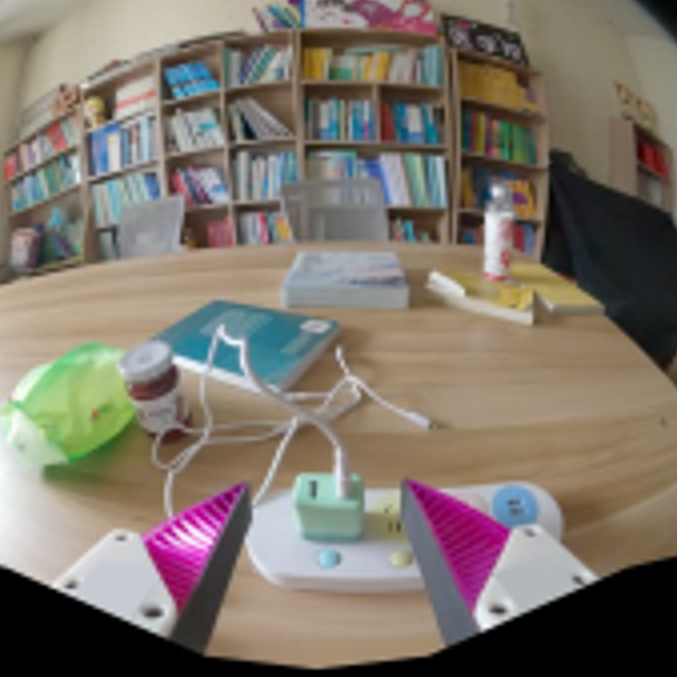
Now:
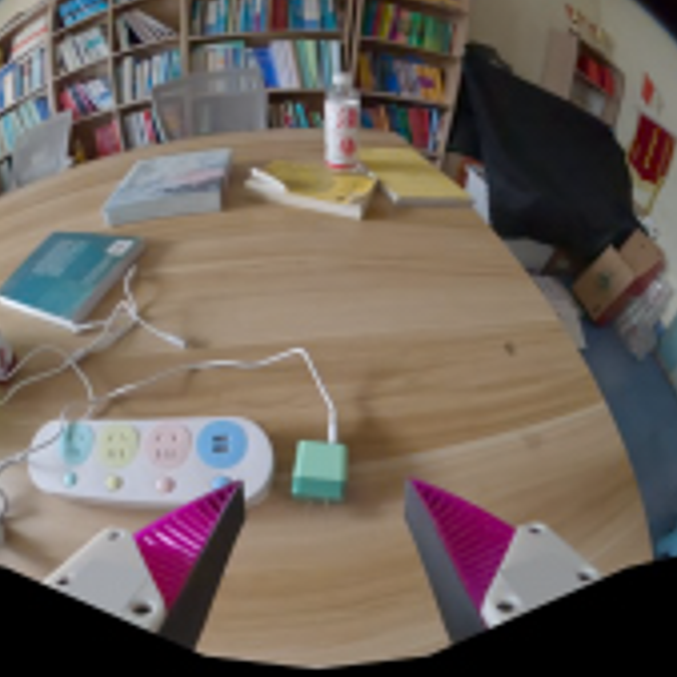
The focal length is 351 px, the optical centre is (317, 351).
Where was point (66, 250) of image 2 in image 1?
[242, 319]
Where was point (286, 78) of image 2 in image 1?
[398, 194]
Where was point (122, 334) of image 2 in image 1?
[347, 409]
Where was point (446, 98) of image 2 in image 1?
[538, 213]
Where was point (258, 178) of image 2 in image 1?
[438, 282]
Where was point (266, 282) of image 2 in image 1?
[480, 374]
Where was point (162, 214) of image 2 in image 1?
[346, 304]
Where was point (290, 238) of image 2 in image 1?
[483, 338]
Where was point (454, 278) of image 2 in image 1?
[615, 372]
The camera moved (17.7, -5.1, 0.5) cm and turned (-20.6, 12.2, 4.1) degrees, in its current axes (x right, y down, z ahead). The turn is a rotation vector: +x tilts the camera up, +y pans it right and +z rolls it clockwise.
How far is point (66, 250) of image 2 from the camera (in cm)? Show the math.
Same point in image 1: (242, 319)
Lens distortion: too large to triangulate
Depth: about 43.9 cm
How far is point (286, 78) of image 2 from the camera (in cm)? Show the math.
Same point in image 1: (398, 194)
Lens distortion: too large to triangulate
Depth: about 136.5 cm
